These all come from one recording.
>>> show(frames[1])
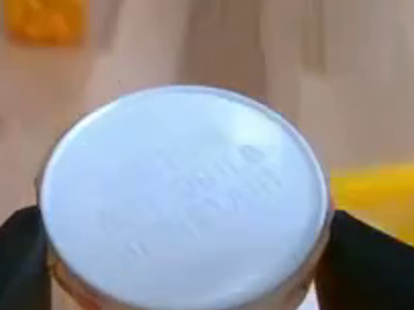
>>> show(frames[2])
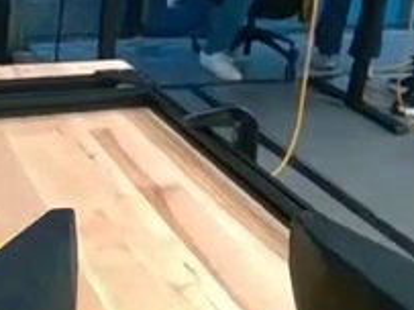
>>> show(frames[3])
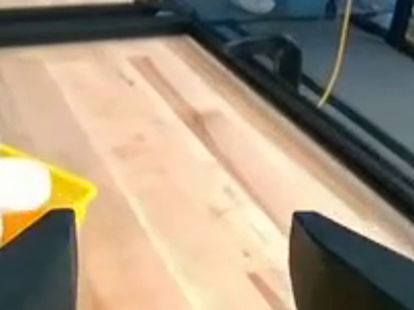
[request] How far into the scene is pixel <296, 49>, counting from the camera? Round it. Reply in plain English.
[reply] It's about 69 cm away.
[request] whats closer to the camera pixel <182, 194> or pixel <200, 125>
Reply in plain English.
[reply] I'd say pixel <182, 194>.
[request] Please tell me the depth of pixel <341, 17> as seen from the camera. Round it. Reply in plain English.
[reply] Looks like 357 cm.
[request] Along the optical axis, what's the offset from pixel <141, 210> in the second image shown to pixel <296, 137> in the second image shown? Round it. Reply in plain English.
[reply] It's 248 cm deeper.
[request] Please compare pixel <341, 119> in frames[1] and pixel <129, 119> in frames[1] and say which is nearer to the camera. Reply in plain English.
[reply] Going with pixel <129, 119> in frames[1].
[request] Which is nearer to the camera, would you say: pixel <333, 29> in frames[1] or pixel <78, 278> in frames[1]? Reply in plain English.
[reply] That would be pixel <78, 278> in frames[1].
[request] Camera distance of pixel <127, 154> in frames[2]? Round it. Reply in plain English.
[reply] The camera is 66 cm from pixel <127, 154> in frames[2].
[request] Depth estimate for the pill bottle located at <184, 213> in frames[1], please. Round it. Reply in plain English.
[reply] About 10 cm from the camera.
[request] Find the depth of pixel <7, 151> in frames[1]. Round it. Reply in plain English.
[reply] Estimated at 26 cm.
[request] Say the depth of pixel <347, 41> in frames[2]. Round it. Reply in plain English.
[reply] Estimated at 368 cm.
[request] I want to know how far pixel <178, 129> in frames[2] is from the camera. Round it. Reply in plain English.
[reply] 73 cm from the camera.
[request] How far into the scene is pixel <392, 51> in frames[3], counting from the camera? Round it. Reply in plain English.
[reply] It's roughly 337 cm from the lens.
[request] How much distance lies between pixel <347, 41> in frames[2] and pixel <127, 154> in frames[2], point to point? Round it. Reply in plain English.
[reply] Roughly 319 cm.
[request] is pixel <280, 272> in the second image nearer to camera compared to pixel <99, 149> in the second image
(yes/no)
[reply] yes
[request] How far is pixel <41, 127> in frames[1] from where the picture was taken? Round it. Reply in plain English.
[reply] Roughly 27 cm from the viewpoint.
